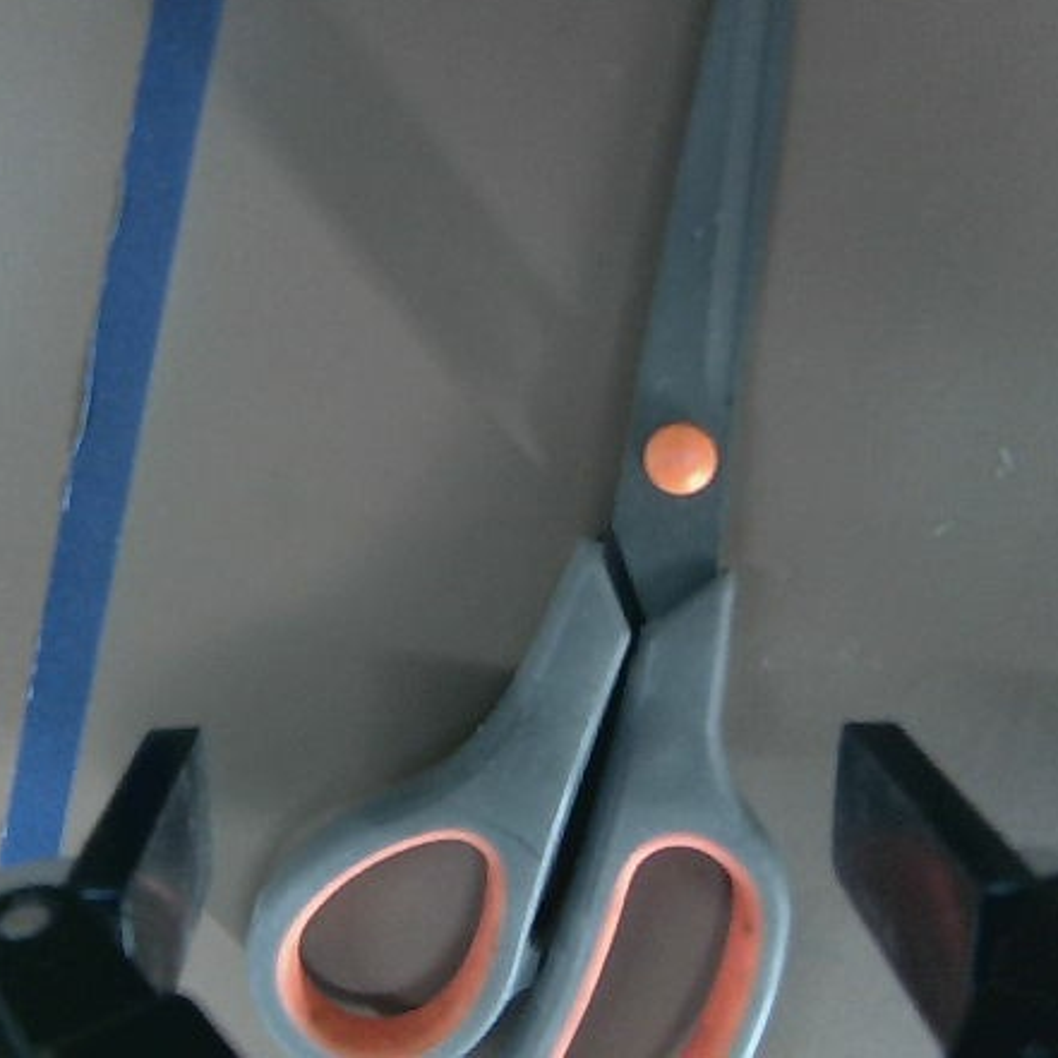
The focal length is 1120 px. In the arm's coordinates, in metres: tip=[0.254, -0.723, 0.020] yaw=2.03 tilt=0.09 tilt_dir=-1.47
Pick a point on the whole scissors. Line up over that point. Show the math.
Whole scissors: pixel (639, 615)
Going straight down, the gripper lands at: (523, 739)
Offset right in the image: about 0.016 m
Offset up in the image: about 0.018 m
Image right, in the arm's axes = (cos(yaw), sin(yaw)) = (cos(2.03), sin(2.03)) = (-0.443, 0.896)
Image up, in the arm's axes = (-sin(yaw), cos(yaw)) = (-0.896, -0.443)
Move = offset right * image right + offset up * image up = 0.016 * (-0.443, 0.896) + 0.018 * (-0.896, -0.443) = (-0.023, 0.006) m
Goal = tip + move = (0.254, -0.723) + (-0.023, 0.006) = (0.231, -0.717) m
Length of the move = sqrt((-0.023)^2 + 0.006^2) = 0.024 m
Lined up already (within 0.02 m)? 0.024 >= 0.02, so no
